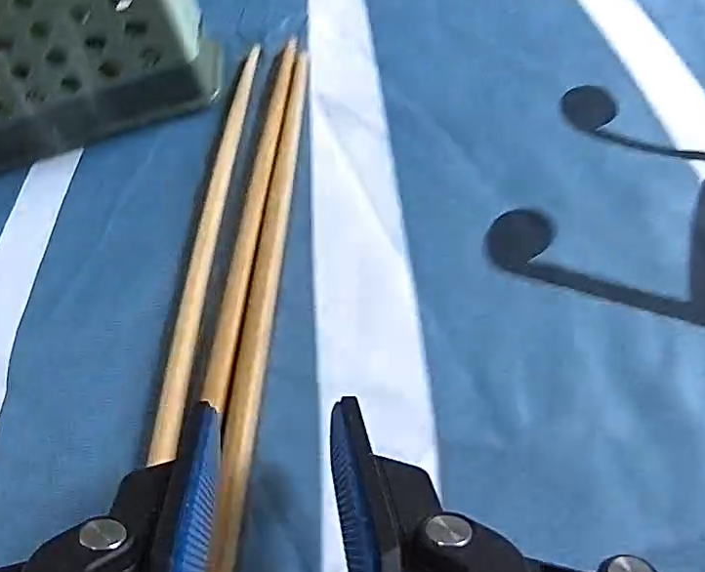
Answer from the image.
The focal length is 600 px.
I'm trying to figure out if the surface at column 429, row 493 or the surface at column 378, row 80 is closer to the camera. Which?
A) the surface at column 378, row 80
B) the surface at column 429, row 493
B)
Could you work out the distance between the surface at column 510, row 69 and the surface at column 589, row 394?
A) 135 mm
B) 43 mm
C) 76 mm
A)
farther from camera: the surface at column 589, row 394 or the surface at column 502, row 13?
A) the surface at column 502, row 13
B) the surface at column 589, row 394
A)
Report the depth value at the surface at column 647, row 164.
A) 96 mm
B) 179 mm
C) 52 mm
B)
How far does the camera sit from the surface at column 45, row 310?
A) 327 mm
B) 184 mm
B)
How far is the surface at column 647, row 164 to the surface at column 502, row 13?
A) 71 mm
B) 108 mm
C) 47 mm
B)
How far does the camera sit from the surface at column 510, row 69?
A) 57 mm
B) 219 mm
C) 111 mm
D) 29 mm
B)
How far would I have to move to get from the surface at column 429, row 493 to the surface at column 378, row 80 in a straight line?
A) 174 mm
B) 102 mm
A)
